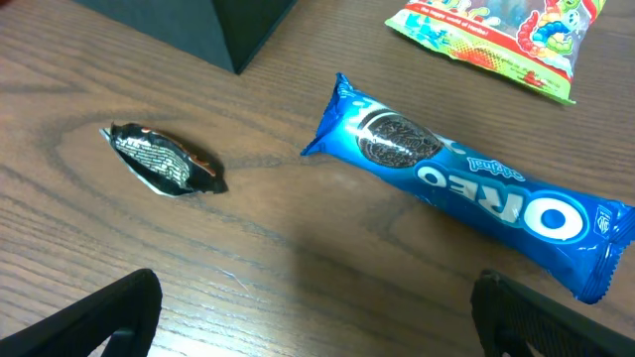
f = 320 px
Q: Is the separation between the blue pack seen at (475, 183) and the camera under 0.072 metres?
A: no
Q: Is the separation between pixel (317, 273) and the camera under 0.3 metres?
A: yes
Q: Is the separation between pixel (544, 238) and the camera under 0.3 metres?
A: yes
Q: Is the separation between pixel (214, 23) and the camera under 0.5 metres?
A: yes
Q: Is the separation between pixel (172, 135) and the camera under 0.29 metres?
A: yes
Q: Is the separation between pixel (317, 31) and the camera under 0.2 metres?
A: no
